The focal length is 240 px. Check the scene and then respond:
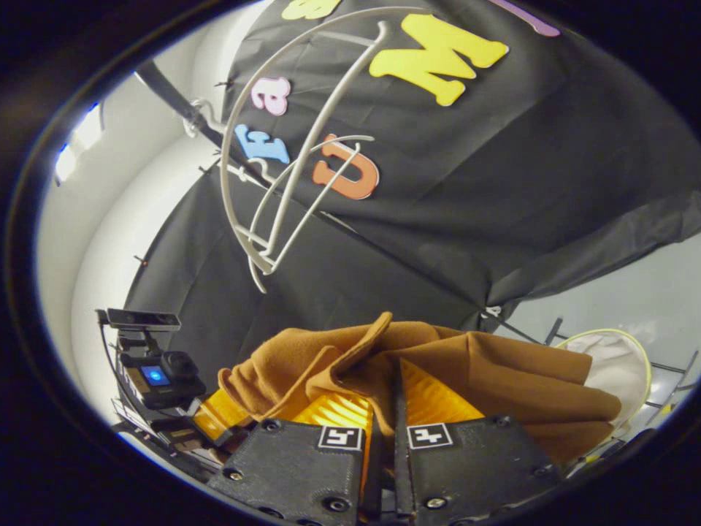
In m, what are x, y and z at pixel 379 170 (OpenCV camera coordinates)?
(0.087, -0.348, 0.717)

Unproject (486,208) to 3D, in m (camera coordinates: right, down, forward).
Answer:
(0.445, -0.211, 0.662)

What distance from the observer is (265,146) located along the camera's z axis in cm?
80.3

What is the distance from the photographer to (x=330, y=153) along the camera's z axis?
0.74 meters

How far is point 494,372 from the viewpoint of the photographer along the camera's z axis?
0.13 meters

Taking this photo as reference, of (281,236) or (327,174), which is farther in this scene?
(281,236)

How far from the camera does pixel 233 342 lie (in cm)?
91.6

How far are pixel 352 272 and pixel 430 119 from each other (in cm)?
74.6

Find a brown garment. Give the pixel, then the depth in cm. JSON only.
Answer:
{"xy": [499, 377], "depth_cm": 12.6}

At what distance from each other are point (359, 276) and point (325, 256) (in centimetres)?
17.8

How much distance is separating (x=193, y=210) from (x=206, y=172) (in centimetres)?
24.0

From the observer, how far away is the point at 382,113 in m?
0.54

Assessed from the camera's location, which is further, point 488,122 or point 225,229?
point 225,229

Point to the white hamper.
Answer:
[611,365]

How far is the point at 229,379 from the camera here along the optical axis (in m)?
0.18

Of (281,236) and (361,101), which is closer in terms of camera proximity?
(361,101)

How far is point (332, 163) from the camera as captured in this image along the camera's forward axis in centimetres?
76.7

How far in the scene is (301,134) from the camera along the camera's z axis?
725mm

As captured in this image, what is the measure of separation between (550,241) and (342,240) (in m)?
0.83
